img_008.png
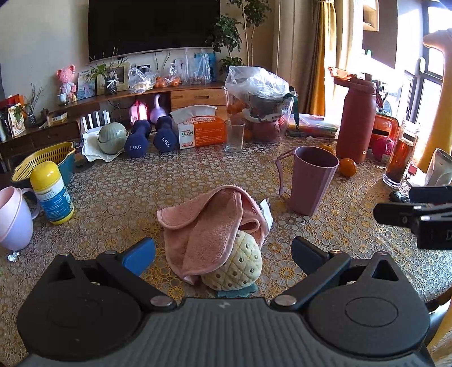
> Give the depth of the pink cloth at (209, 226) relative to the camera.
257 mm.
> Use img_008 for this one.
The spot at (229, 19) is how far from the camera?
1337 mm.
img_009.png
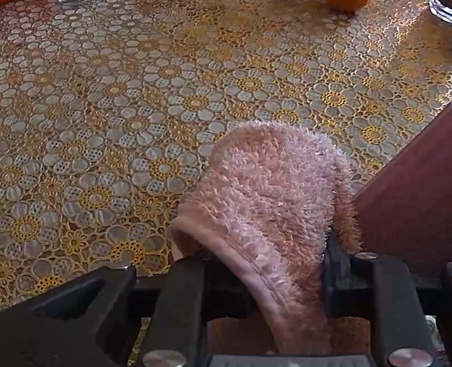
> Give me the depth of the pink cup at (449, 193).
127 mm.
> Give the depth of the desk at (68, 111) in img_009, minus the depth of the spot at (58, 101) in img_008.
-1079 mm.
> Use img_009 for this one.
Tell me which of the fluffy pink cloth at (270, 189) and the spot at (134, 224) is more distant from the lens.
The spot at (134, 224).
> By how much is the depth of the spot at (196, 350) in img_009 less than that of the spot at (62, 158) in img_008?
373 mm.
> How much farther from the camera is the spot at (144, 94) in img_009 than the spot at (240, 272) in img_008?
99 mm.
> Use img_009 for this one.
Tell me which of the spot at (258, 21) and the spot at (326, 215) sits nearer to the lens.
The spot at (326, 215).
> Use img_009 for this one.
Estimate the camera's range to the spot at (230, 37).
372 mm.
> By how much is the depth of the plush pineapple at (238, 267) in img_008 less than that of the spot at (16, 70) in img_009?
112 mm.
